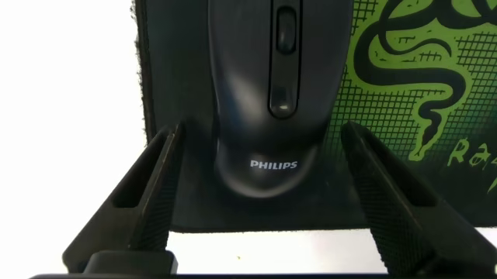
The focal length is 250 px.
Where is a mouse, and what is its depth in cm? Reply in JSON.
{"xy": [274, 85], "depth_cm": 9.2}
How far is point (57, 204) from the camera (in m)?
0.15
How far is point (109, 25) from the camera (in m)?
0.11
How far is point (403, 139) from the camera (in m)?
0.15
